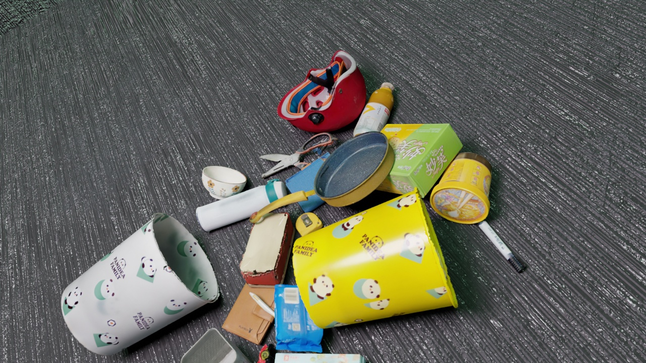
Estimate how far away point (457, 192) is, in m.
0.92
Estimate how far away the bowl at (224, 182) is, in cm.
119.7
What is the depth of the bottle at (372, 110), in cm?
119.3
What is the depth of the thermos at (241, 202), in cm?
114.9
